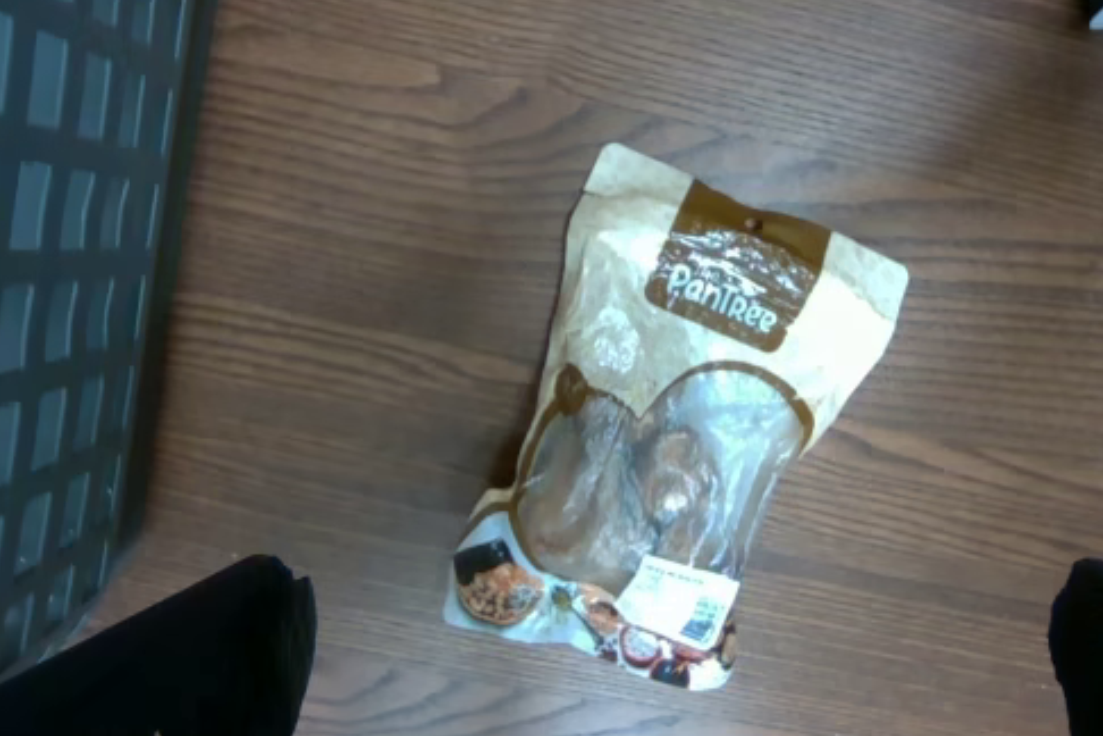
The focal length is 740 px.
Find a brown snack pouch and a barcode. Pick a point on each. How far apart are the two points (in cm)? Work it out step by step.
Brown snack pouch: pixel (727, 305), depth ≈ 33.3 cm
Barcode: pixel (702, 623), depth ≈ 33.2 cm
Difference across the image ≈ 14.4 cm
Depth difference = 33.3 − 33.2 = 0.1 cm
Straight-line distance = √(difference across the image² + depth difference²) = √(14.4² + 0.1²) = 14.4 cm
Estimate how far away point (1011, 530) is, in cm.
37.5
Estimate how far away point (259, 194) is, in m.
0.331
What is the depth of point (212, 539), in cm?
34.6
